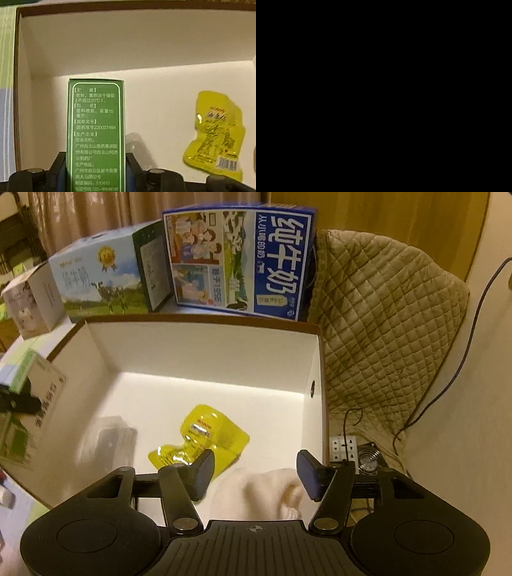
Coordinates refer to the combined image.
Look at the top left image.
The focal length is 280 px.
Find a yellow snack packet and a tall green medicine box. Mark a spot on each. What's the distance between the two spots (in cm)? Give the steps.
Yellow snack packet: at (214, 141), depth: about 30.2 cm
Tall green medicine box: at (96, 138), depth: about 13.7 cm
Difference across the image: about 14.1 cm
Depth difference = 30.2 - 13.7 = 16.5 cm
Distance = sqrt(difference across the image^2 + depth difference^2) = sqrt(14.1^2 + 16.5^2) = 21.7 cm
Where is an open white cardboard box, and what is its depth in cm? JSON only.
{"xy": [141, 34], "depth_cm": 30.9}
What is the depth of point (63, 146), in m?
0.303
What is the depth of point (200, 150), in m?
0.298
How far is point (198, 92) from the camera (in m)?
0.357
